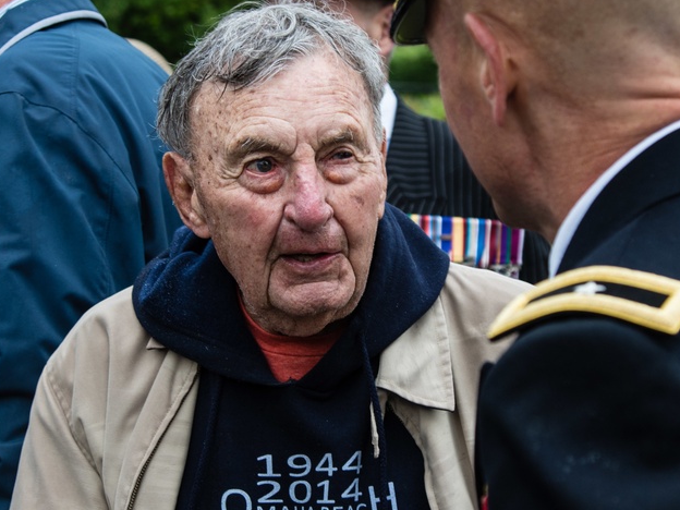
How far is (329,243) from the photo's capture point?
2288 mm

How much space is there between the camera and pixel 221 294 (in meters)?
2.37

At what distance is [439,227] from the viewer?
11.0ft

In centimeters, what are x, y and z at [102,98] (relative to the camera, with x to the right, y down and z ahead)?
(-53, -35, 260)

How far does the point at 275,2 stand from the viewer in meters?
2.57

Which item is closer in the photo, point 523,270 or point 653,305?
point 653,305

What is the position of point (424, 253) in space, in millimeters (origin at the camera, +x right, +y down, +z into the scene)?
(176, -3, 2411)

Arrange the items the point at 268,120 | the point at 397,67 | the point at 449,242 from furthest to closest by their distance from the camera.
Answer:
the point at 397,67 > the point at 449,242 > the point at 268,120

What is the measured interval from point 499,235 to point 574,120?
6.59 ft

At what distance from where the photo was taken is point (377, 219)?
93.6 inches

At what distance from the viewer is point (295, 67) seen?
7.62 ft

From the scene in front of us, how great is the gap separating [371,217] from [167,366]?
50cm

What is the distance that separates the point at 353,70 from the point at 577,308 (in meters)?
1.29

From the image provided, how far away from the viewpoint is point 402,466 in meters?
2.18

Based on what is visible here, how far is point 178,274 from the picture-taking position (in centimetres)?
237

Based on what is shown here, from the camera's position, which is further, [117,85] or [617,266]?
[117,85]

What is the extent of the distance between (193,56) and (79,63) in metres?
0.35

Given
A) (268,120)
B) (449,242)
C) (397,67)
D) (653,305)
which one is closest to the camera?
(653,305)

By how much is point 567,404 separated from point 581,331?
76mm

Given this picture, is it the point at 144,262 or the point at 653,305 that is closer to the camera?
the point at 653,305

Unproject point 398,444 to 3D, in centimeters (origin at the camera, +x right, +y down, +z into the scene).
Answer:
(11, 36, 219)

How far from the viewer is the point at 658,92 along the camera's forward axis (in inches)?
52.5

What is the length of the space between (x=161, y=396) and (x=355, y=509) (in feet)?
1.42
